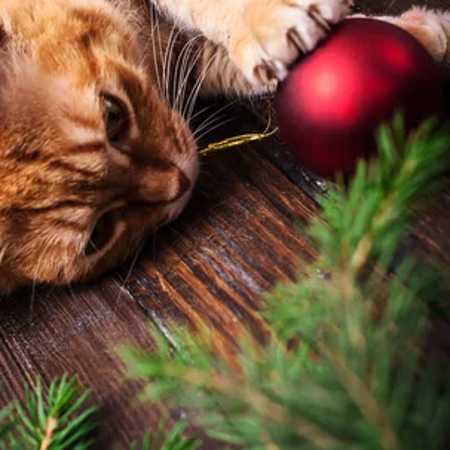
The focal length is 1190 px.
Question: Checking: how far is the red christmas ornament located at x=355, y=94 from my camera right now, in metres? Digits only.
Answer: 0.42

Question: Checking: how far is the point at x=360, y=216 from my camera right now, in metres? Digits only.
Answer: 0.36

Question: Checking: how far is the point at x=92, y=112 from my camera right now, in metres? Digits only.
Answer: 0.50

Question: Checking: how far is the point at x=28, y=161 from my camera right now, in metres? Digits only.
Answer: 0.50

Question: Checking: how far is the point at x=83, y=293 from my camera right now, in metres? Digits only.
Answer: 0.52

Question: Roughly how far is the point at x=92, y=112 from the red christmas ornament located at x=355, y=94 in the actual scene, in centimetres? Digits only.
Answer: 13

